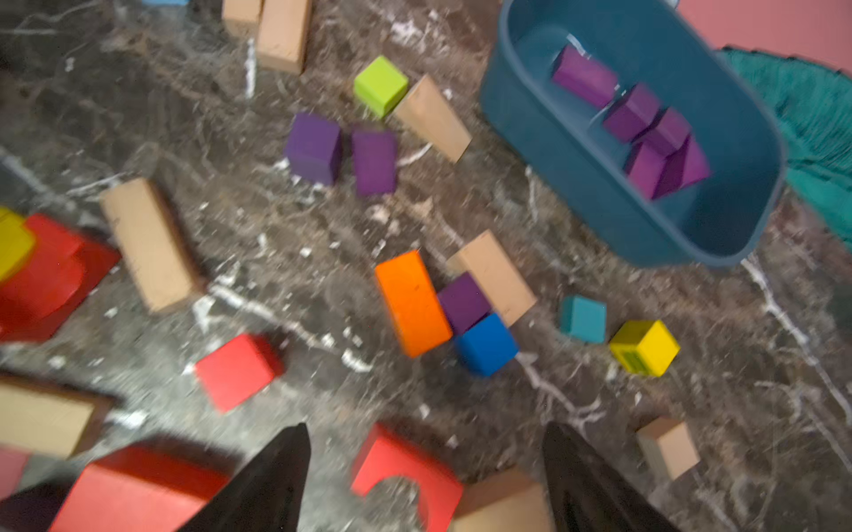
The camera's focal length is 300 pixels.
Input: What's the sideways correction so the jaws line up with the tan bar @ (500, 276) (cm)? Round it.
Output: right 5 cm
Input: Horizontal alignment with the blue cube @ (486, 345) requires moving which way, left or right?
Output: right
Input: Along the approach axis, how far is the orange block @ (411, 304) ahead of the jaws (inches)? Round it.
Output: ~4 in
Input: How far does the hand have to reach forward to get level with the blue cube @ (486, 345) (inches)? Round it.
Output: ~4 in
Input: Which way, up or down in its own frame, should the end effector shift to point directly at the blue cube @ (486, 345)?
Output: down
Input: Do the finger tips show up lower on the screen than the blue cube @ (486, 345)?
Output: yes
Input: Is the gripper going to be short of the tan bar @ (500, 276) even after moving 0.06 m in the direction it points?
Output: yes
